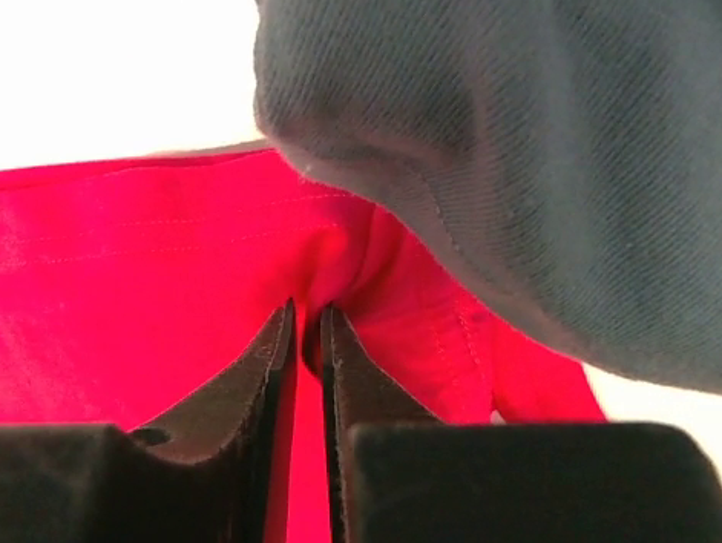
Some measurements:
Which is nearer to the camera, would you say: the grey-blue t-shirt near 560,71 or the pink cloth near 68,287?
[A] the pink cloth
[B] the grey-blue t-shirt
B

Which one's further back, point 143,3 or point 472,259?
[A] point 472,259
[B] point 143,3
B

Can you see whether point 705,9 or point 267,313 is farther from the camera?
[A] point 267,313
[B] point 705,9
A

